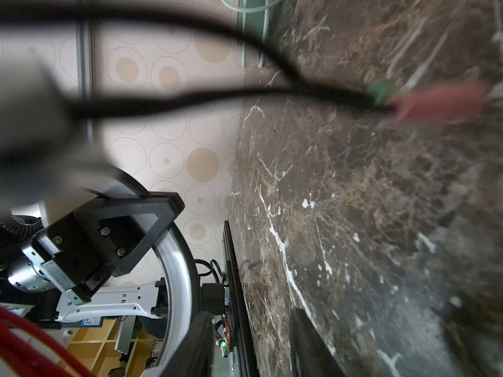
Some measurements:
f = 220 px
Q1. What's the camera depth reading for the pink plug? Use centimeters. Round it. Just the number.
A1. 8

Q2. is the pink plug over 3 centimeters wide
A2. No.

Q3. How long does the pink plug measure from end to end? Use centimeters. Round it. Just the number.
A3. 3

